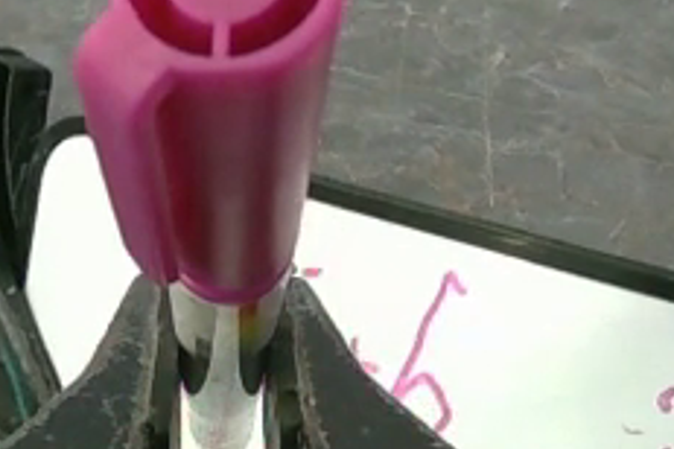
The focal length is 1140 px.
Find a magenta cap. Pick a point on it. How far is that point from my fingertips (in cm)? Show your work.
Where the fingertips would meet: pixel (225, 305), depth ≈ 14.9 cm
Magenta cap: pixel (205, 59), depth ≈ 6.1 cm
Forward = object depth − fingertip depth = 6.1 − 14.9 = -8.8 cm
Right of the fingertips ≈ 0.0 cm
Down from the fingertips ≈ -2.4 cm
Straight-line distance = √(forward² + right² + down²) = √((-8.8)² + 0.0² + (-2.4)²) = 9.1 cm
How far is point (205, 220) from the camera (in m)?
0.08
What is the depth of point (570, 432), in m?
0.33
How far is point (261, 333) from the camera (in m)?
0.12
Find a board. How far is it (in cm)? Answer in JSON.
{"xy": [491, 322], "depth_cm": 36.0}
